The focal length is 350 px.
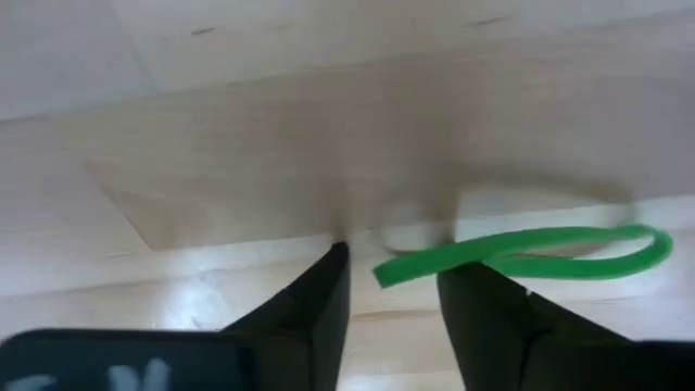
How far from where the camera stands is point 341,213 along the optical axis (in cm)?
8.9

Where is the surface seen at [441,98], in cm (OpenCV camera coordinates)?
(1.7, -1.9, 6.5)

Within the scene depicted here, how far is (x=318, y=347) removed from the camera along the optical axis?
0.208ft

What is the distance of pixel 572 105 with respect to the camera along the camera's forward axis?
0.07 metres

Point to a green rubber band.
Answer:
[521,252]

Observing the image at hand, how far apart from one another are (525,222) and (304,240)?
57 millimetres

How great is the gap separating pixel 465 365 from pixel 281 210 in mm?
59

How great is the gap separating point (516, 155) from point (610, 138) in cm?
1.8

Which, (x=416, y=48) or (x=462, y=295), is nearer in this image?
(x=416, y=48)

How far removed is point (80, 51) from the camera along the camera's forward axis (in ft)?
0.20

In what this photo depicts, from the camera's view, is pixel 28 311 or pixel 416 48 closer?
pixel 416 48

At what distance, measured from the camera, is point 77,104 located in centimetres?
6.8

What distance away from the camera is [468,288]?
8.1cm

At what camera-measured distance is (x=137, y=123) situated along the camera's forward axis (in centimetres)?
7.1

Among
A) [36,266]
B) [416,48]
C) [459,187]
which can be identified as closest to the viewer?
[416,48]

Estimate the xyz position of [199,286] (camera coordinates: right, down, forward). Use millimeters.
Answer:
(-49, 28, 113)

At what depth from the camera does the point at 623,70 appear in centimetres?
6.1

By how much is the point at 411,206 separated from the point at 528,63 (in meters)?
0.04
